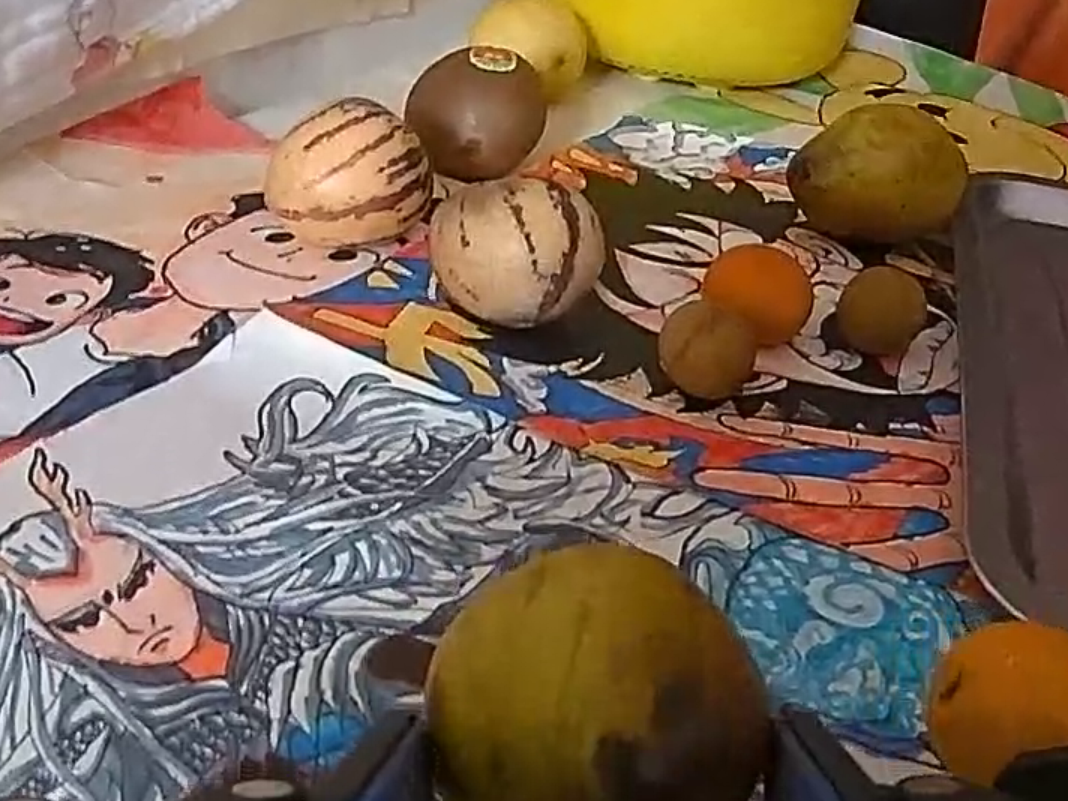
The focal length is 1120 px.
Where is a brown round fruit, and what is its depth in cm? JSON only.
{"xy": [707, 347], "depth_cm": 29.8}
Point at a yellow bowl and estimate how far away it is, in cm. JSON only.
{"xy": [707, 2], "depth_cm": 50.1}
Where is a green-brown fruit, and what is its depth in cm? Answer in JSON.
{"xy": [882, 171], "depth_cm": 38.1}
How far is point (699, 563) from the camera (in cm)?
24.5
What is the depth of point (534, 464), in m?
0.268
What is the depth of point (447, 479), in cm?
25.7
